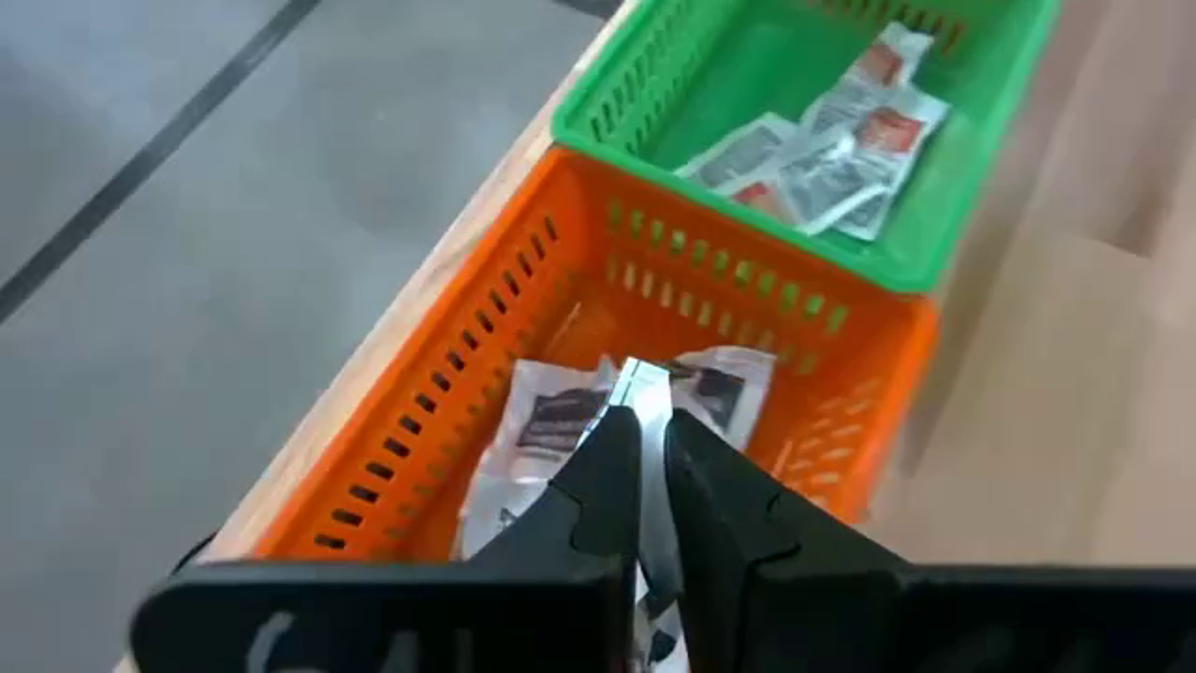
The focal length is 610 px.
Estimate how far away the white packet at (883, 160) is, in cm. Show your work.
Real span ≈ 2.0 cm
Opposite edges: (856, 146), (907, 174)
Span in pixels = √((907 - 856)² + (174 - 146)²) = 58 px
Distance = focal length × real span / span in pixels = 610 × 2.0 / 58 = 21.0 cm
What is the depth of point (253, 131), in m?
1.369
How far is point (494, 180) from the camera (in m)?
0.237
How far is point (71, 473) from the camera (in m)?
1.091
